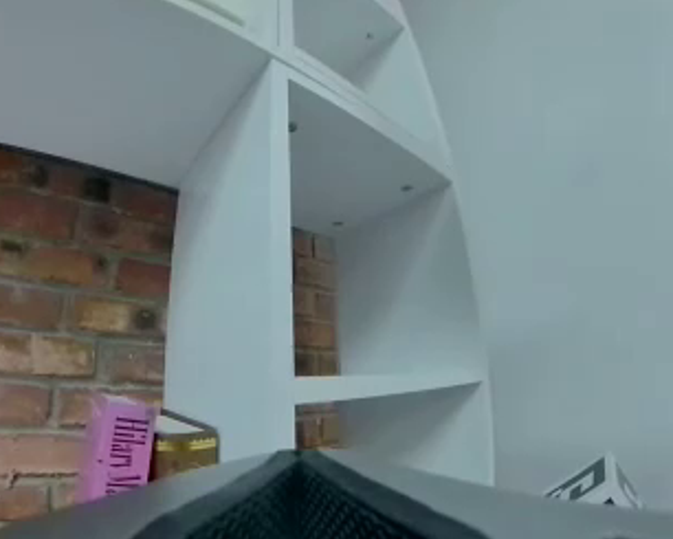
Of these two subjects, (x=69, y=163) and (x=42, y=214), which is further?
(x=69, y=163)

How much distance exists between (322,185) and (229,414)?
0.30m

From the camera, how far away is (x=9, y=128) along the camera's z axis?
244 mm

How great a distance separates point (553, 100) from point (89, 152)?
883mm

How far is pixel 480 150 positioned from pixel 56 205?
86.2cm

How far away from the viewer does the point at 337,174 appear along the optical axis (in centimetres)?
39.3

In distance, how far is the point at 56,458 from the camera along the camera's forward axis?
27.2cm

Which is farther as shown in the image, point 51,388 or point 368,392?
point 51,388

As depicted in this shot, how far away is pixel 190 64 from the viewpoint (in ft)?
0.79

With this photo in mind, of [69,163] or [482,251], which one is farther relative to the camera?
[482,251]

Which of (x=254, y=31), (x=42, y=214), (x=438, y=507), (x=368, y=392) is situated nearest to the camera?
(x=438, y=507)

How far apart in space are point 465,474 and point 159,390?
0.40 m

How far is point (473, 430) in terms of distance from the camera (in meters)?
0.34

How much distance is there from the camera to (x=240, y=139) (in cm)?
26.2

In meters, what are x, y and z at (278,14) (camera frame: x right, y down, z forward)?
(-0.048, -0.242, 0.270)

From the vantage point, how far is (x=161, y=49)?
22.0cm

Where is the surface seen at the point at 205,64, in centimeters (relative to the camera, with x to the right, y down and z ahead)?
(-10.5, -17.5, 24.4)

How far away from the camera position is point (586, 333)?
1.830 feet

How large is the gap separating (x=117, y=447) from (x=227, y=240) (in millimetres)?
164

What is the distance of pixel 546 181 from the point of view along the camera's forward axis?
2.155 feet

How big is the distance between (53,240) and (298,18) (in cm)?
52.1

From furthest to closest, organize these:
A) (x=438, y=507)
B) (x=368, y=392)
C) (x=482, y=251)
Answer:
(x=482, y=251)
(x=368, y=392)
(x=438, y=507)

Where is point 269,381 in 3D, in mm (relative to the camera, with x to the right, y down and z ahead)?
(-36, 62, 174)
